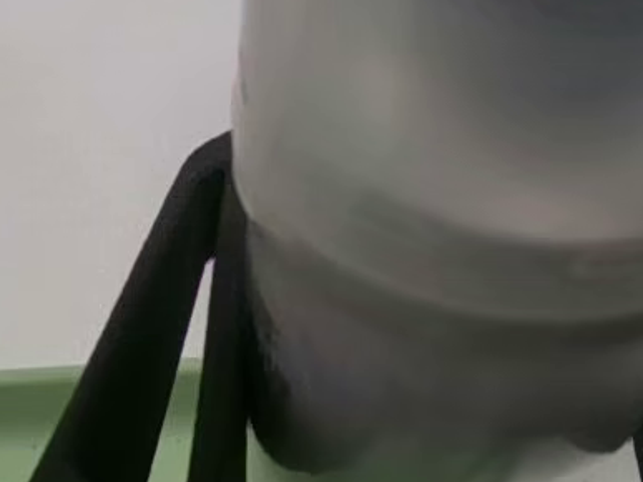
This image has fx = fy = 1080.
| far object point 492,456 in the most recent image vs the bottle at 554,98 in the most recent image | point 492,456 in the most recent image |
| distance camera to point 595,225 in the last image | 0.091 meters |
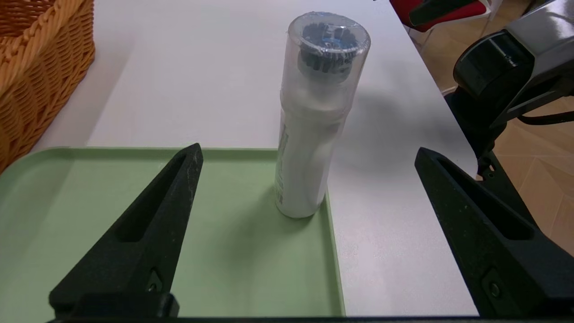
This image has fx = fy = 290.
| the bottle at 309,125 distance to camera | 0.154 meters |
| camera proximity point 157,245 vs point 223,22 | point 157,245 |
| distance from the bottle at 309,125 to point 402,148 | 0.175 meters |
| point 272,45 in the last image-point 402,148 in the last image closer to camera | point 402,148 in the last image |
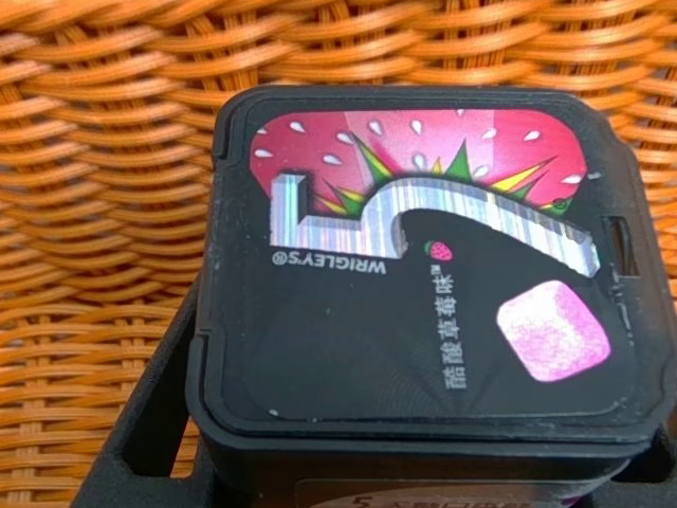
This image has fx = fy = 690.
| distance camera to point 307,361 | 0.062 meters |
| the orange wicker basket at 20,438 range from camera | 0.171 meters |
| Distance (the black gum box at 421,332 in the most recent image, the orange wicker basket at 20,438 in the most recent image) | 0.145 meters |
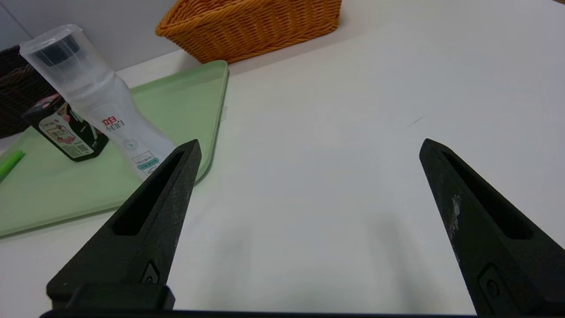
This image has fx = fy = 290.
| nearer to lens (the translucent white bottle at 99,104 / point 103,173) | the translucent white bottle at 99,104 |
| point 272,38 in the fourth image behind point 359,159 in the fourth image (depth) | 0.182 meters |
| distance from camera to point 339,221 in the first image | 0.096 meters |
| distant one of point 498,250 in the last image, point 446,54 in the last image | point 446,54 in the last image |
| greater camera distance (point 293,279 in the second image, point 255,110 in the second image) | point 255,110 in the second image |
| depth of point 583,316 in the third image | 0.066 meters |
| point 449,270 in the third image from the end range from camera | 0.220 meters |
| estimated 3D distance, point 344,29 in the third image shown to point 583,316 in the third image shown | 0.081 meters |
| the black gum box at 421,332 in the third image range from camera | 0.064 meters |
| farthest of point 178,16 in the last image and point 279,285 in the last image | point 178,16 in the last image |
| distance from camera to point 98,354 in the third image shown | 0.182 meters |
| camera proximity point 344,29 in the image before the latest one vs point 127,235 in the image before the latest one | point 344,29 in the image before the latest one |
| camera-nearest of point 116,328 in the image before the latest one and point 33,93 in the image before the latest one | point 33,93 in the image before the latest one |
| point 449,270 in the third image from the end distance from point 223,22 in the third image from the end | 0.419 meters |
